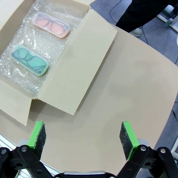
**Question:** From the teal-green case at pixel <30, 60>, how far is the point at <13, 66>?
(1) 6.3in
(2) 3.0in
(3) 13.2in
(4) 1.4in
**Answer:** (2) 3.0in

**Question:** Which of the point at <55, 92> or the point at <28, 30> is the shorter distance from the camera?
(1) the point at <28, 30>
(2) the point at <55, 92>
**Answer:** (2) the point at <55, 92>

**Question:** Give the depth of the teal-green case at pixel <30, 60> relative to the camera.
(1) 31.0in
(2) 17.1in
**Answer:** (2) 17.1in

**Question:** The point at <30, 40> is how far from the camera?
(1) 4.8in
(2) 18.0in
(3) 9.2in
(4) 2.4in
**Answer:** (2) 18.0in

**Question:** Estimate how far from the lens the point at <5, 119> is.
(1) 17.2in
(2) 24.5in
(3) 12.0in
(4) 8.4in
**Answer:** (1) 17.2in

**Question:** Between the pink case at pixel <50, 25> and the point at <134, 41>, how far is it?
(1) 6.3in
(2) 13.0in
**Answer:** (2) 13.0in

